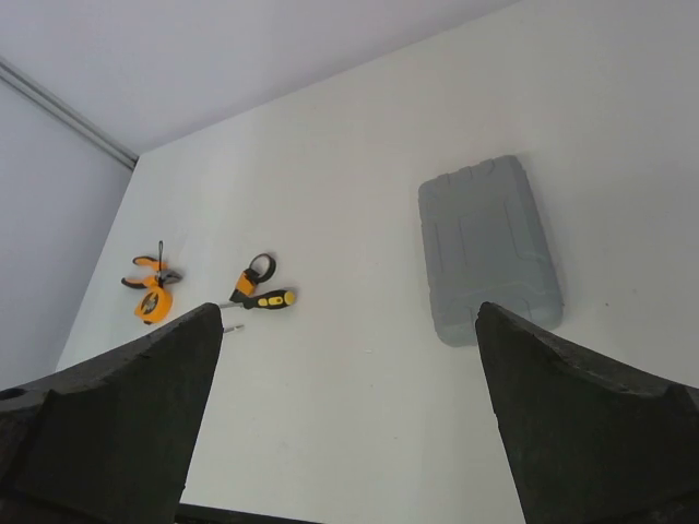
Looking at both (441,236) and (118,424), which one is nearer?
(118,424)

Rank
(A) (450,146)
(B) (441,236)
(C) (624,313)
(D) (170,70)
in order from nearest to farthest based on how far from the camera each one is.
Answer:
(C) (624,313)
(B) (441,236)
(A) (450,146)
(D) (170,70)

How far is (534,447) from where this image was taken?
0.340ft

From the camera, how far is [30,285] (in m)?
0.826

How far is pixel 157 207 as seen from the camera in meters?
0.868

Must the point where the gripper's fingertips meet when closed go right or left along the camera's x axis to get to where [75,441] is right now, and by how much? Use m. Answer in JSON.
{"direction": "left", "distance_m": 0.044}

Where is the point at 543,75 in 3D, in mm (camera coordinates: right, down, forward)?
(249, -243, 553)

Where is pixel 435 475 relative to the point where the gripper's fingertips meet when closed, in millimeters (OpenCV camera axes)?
(80, 186, 254)

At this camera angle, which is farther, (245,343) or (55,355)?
(55,355)

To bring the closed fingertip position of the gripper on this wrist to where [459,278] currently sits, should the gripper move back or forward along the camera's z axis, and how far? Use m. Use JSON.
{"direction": "forward", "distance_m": 0.278}

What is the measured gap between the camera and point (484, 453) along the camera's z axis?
15.43 inches

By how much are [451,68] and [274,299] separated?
0.433 meters

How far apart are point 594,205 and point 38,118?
104.4cm

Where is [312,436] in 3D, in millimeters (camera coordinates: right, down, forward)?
(-45, 197, 481)

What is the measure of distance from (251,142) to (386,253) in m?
0.415

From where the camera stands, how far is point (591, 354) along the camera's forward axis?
0.098m

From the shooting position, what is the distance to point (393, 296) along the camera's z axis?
511 millimetres

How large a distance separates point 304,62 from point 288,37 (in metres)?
0.053

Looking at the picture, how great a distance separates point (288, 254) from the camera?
2.055 ft

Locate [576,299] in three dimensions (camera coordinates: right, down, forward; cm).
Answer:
(21.7, 3.7, 41.3)

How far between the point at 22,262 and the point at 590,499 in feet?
3.317

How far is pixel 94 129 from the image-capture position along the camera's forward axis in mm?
965

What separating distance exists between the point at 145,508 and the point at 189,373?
1.34 inches

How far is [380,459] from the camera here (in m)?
0.434

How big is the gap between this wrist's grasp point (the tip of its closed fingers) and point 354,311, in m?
0.381

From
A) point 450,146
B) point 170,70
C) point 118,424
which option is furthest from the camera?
point 170,70

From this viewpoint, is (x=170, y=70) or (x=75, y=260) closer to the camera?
(x=170, y=70)
